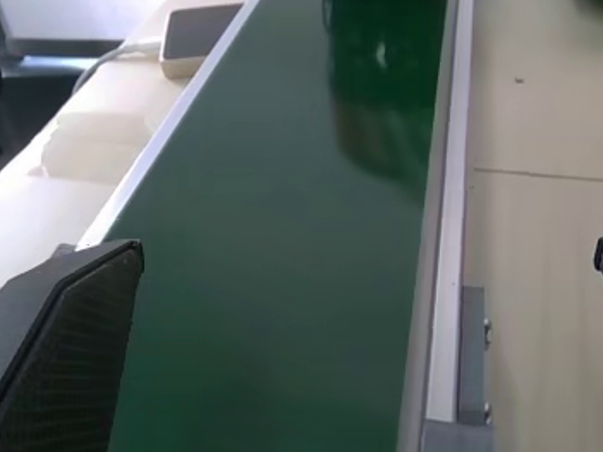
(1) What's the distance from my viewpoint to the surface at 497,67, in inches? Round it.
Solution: ~14 inches
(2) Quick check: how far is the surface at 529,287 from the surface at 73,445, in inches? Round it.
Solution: ~8 inches
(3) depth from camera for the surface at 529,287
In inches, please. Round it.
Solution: ~10 inches
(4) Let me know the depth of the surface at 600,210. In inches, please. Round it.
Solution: ~11 inches
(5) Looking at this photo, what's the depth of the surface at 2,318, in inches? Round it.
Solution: ~3 inches
